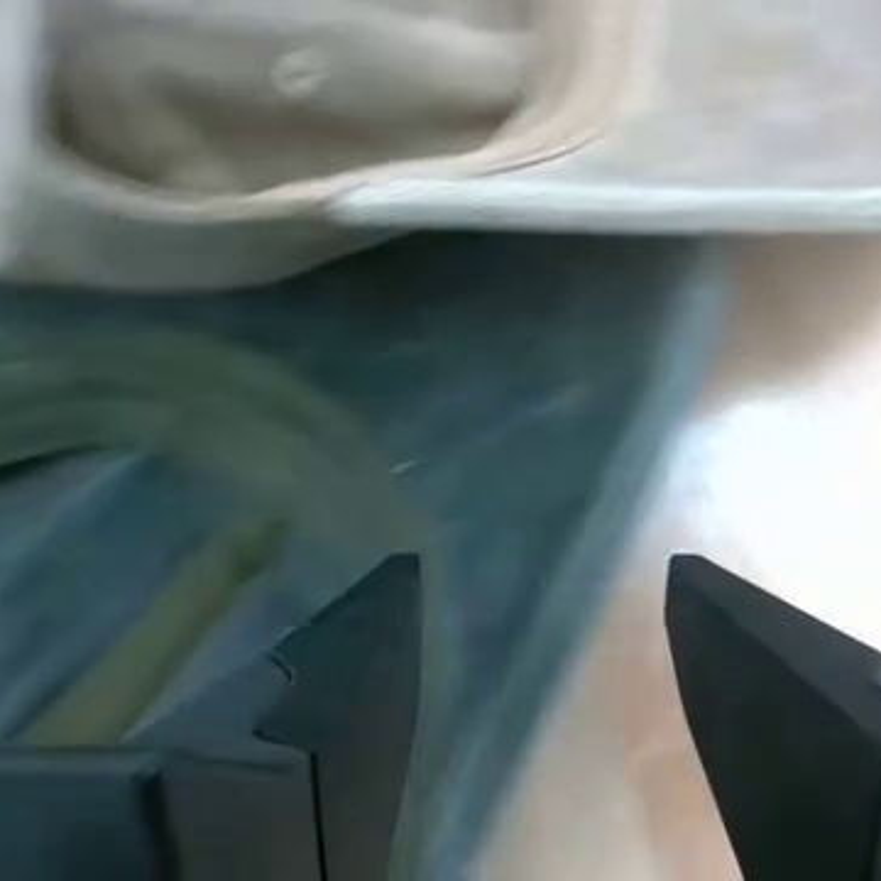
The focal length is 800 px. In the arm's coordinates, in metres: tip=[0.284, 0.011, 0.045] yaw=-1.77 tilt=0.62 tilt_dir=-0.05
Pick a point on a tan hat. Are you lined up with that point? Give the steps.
Tan hat: pixel (143, 145)
Spot straight below the gripper: (551, 603)
Gap right in the picture: about -0.077 m
Gap up in the picture: about 0.087 m
Picture right, in the arm's axes = (cos(yaw), sin(yaw)) = (cos(-1.77), sin(-1.77)) = (-0.198, -0.980)
Picture up, in the arm's axes = (-sin(yaw), cos(yaw)) = (0.980, -0.198)
Move = gap right * picture right + gap up * picture up = -0.077 * (-0.198, -0.980) + 0.087 * (0.980, -0.198) = (0.101, 0.058) m
New position = tip + move = (0.284, 0.011) + (0.101, 0.058) = (0.385, 0.069) m
Distance to move = sqrt(0.101^2 + 0.058^2) = 0.116 m
Lined up (within 0.02 m)? 0.116 >= 0.02, so no
